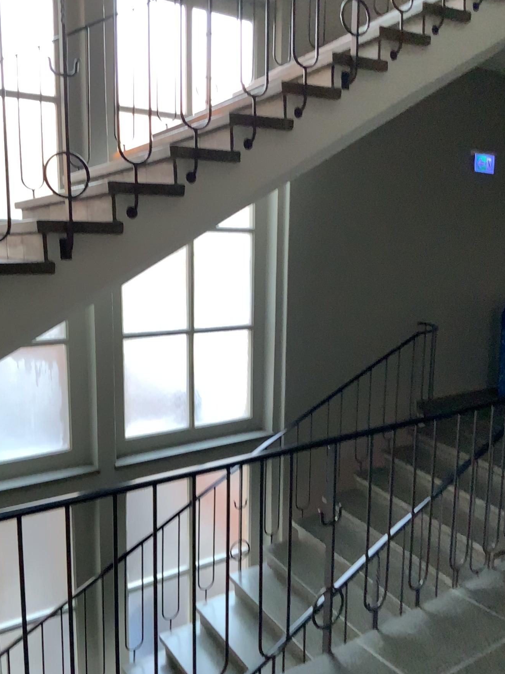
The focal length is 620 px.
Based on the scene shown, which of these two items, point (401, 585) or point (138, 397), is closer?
point (401, 585)

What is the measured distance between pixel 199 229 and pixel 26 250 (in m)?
0.80

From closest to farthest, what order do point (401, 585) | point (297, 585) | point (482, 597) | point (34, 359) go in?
1. point (482, 597)
2. point (401, 585)
3. point (34, 359)
4. point (297, 585)

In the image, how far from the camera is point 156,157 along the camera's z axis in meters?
2.77

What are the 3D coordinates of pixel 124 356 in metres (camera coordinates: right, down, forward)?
(-1.01, 0.16, 4.83)

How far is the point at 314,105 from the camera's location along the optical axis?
309 cm

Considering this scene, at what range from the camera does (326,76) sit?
3033 mm

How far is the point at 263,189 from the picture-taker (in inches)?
118

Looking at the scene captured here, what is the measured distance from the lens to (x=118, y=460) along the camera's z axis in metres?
4.84

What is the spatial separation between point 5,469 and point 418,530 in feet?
9.46

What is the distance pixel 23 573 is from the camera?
4244mm

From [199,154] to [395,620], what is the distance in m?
2.31

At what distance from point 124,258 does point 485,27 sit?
8.27ft

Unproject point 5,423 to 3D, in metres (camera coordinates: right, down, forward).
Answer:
(-1.75, 0.61, 4.34)

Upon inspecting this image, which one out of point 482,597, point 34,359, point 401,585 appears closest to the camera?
point 482,597

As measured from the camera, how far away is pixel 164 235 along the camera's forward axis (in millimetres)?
2743

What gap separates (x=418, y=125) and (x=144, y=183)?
202 centimetres

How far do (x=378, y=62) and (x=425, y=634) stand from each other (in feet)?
9.12

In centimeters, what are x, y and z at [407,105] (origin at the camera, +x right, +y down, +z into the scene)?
(86, -129, 344)

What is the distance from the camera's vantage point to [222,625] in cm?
467

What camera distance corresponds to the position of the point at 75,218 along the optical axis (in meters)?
2.82

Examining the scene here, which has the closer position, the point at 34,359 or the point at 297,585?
the point at 34,359

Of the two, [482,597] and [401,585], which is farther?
[401,585]
